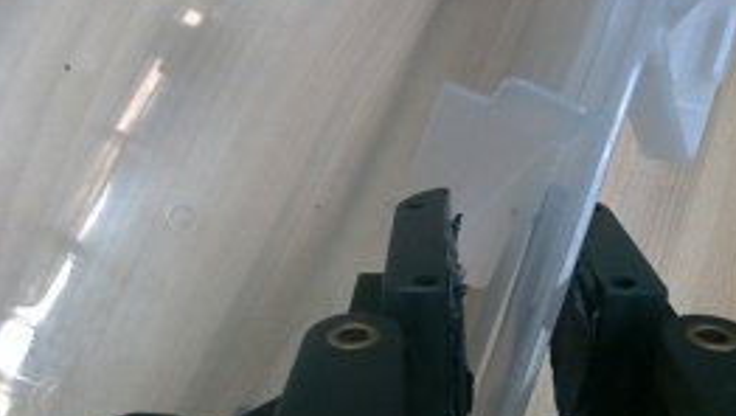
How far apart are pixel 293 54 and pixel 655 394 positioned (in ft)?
0.49

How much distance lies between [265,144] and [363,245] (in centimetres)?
4.0

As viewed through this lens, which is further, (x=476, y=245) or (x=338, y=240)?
(x=338, y=240)

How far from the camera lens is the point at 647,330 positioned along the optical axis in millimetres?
71

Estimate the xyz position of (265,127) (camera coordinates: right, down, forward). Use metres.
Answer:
(-0.028, -0.023, 0.183)

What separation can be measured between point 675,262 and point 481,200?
0.395 feet

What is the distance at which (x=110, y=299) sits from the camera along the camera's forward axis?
0.556ft

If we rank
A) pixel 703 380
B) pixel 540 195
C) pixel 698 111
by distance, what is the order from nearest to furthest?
pixel 703 380, pixel 540 195, pixel 698 111

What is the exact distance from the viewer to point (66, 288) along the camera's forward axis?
0.557ft

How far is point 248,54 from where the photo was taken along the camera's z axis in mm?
188

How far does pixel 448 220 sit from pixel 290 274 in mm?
95

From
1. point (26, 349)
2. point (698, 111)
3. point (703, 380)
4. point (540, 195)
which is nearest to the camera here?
point (703, 380)

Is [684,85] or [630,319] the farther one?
[684,85]

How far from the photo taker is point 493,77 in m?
0.19

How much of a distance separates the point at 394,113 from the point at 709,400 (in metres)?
0.14

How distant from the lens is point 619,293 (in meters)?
0.07

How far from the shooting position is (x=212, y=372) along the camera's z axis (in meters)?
0.17

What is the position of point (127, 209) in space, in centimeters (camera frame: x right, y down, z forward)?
(-6.4, 0.1, 17.5)

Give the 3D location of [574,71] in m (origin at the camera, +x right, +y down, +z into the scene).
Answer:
(0.067, -0.044, 0.193)

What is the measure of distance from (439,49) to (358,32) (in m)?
0.03

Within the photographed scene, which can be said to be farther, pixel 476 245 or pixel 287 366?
pixel 287 366

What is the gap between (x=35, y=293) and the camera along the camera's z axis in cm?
16.9

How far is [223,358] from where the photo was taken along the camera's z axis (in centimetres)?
16.7
